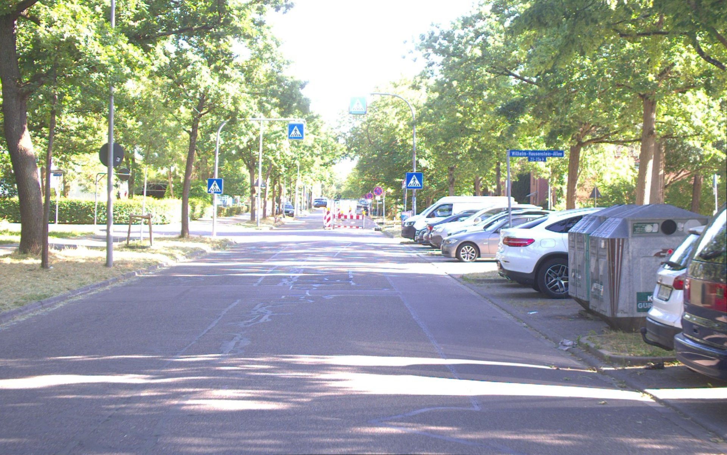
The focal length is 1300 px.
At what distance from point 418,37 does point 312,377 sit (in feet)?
142

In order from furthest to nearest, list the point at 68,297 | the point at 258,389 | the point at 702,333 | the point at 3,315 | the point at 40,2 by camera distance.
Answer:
the point at 40,2 > the point at 68,297 > the point at 3,315 > the point at 258,389 > the point at 702,333

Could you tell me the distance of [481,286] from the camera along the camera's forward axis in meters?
26.9

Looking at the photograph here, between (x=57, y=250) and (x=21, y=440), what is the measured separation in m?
26.0

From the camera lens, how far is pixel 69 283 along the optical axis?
2389 cm

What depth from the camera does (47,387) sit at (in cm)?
1137

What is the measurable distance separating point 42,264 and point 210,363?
17445 mm

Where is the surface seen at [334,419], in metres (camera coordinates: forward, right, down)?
(9.48, -0.19, 1.43)

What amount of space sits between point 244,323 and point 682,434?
349 inches

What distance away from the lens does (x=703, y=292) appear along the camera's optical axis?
994 centimetres

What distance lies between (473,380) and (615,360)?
2662 mm

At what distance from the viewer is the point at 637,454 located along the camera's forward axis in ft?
27.5

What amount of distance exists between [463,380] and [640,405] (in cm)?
180

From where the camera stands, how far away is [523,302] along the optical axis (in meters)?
21.9

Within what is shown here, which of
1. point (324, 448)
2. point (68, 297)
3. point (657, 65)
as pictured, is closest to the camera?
point (324, 448)

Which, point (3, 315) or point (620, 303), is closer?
point (620, 303)

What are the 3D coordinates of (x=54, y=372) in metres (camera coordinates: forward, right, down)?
(12.46, -2.95, 1.42)

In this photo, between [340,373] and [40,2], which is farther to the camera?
[40,2]

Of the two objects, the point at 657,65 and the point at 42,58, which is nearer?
the point at 42,58

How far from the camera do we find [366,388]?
36.1ft

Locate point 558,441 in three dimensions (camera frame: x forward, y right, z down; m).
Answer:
(8.73, 1.33, 1.46)

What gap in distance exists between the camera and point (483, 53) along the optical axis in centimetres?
4995

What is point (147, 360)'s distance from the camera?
1317cm
